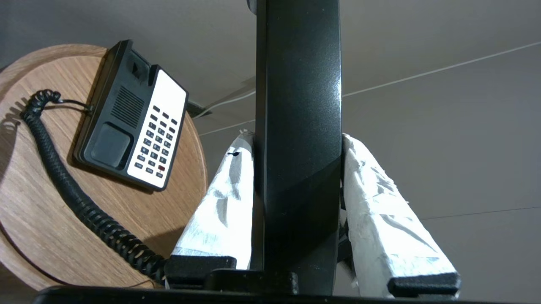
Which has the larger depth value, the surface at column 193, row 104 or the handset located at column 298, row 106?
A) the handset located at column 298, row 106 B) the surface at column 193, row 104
B)
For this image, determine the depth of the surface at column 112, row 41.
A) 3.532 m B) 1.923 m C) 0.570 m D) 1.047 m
C)
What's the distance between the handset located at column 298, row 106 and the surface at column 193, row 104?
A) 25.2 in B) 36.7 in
B)
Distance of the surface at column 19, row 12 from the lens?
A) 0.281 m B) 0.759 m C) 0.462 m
C)
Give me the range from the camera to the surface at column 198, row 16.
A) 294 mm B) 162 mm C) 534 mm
C)
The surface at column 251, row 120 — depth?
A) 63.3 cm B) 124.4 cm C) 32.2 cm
B)
